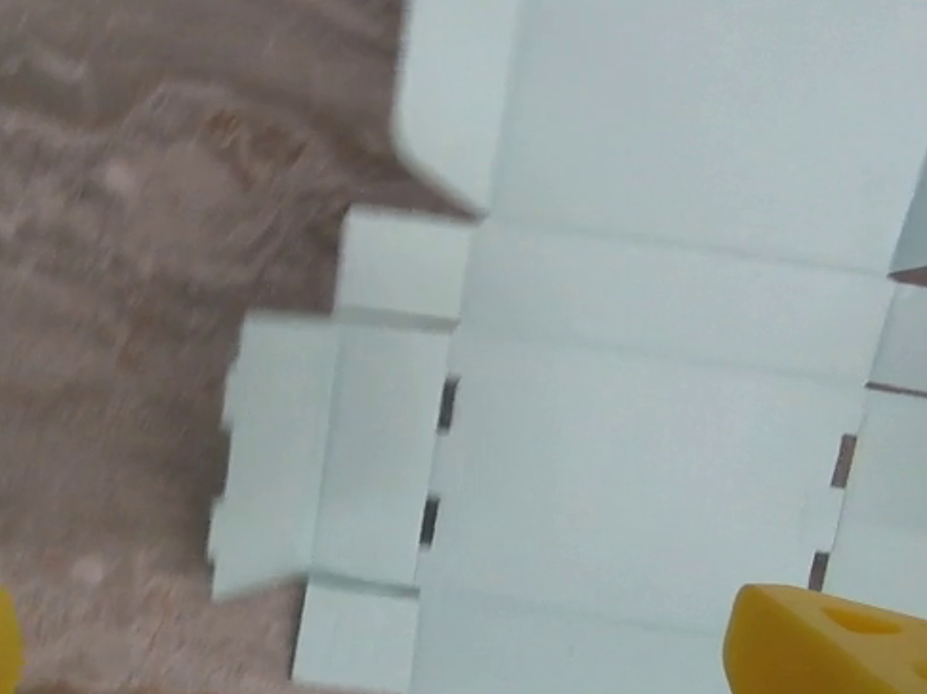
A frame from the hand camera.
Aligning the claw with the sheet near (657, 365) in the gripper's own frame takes 3.9 inches right and 1.8 inches down.
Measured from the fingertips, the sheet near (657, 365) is 7.6 inches away.
